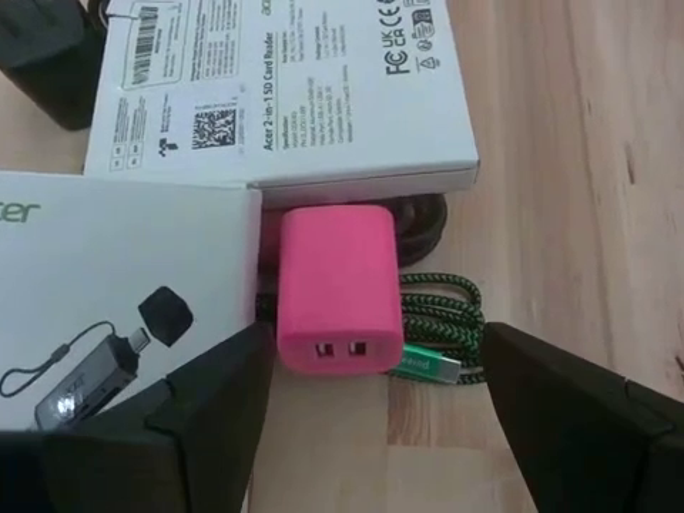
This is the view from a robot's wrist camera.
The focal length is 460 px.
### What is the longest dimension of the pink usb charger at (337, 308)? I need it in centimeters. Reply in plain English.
The estimate for the length of the pink usb charger at (337, 308) is 4.8 cm.

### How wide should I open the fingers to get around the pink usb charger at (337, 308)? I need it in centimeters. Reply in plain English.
Width-wise, the pink usb charger at (337, 308) comes in at 3.2 cm.

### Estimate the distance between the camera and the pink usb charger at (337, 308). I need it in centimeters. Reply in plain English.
The pink usb charger at (337, 308) appears at a camera distance of 11.4 cm.

